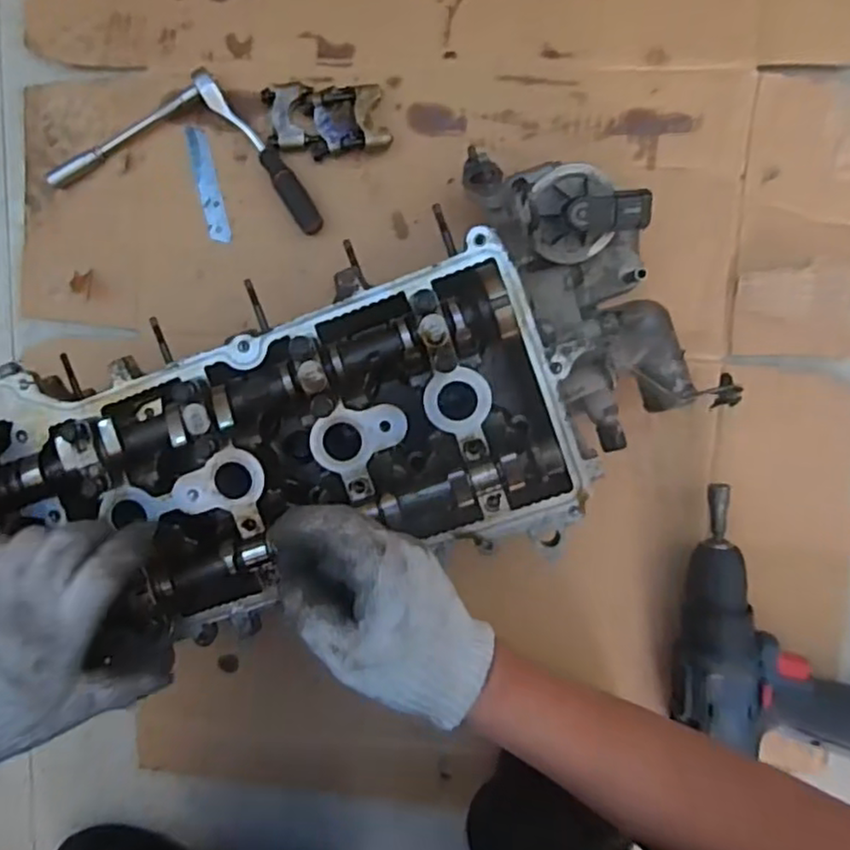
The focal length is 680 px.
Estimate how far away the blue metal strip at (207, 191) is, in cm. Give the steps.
Edge pixels: (192, 125), (222, 243)
Physical size parallel to the image plane ≈ 9.9 cm
Size in pixels = √((222 - 192)² + (243 - 125)²) = 122 px
Depth = focal length · physical size / size in pixels = 680 · 9.9 / 122 = 55.2 cm
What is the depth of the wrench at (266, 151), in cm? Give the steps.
Edge pixels: (196, 71), (321, 230)
Physical size parallel to the image plane ≈ 15.9 cm
Size in pixels = √((321 - 196)² + (230 - 71)²) = 202 px
Depth = focal length · physical size / size in pixels = 680 · 15.9 / 202 = 53.5 cm
